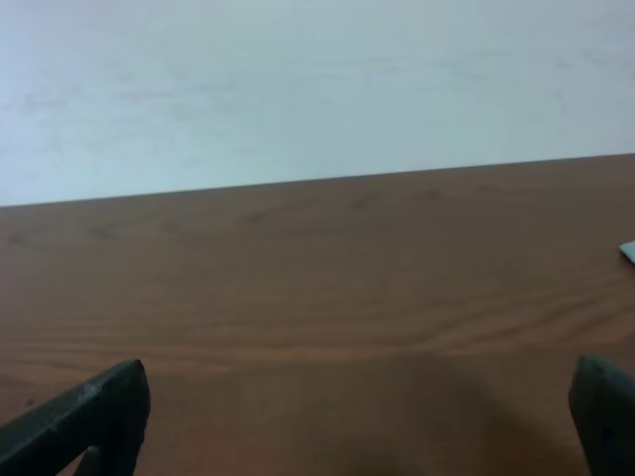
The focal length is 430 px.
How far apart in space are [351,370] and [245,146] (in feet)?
1.268

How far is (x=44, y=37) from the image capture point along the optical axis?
55.0 cm

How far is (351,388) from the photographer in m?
0.295

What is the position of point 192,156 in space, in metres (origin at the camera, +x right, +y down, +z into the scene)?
(-0.172, -0.113, 0.615)

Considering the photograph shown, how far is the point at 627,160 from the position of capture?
1.780 ft

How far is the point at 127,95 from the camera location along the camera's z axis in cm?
57.7

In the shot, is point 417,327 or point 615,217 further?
point 615,217

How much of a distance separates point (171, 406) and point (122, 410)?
23.8 cm

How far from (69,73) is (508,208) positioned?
22.38 inches

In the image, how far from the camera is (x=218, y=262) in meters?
0.455

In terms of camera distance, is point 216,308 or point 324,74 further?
point 324,74

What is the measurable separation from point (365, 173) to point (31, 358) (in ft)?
1.406

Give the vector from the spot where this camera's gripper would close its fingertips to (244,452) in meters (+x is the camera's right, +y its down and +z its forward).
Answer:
(-0.053, 0.097, 0.172)

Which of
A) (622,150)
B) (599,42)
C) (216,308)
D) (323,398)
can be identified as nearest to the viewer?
(323,398)

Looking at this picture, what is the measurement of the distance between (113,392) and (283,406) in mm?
221

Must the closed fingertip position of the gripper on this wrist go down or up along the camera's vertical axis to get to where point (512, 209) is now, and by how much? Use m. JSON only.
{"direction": "up", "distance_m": 0.067}

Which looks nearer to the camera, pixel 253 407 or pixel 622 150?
pixel 253 407

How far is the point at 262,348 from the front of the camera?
0.339 meters

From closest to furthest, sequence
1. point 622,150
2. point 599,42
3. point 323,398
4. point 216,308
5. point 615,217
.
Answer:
point 323,398, point 216,308, point 615,217, point 599,42, point 622,150

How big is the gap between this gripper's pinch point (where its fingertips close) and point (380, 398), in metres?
0.206

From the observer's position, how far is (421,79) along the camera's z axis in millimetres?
537

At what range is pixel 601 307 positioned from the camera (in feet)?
1.063

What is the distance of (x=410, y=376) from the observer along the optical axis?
0.295 meters

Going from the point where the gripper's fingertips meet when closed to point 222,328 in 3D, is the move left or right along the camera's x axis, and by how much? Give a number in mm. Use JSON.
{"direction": "left", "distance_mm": 86}

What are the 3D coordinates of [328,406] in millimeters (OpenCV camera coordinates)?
(8, 112, 285)

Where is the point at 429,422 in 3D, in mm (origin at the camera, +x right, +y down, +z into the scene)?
(70, 116, 263)

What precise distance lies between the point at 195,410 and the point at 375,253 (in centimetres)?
22.1
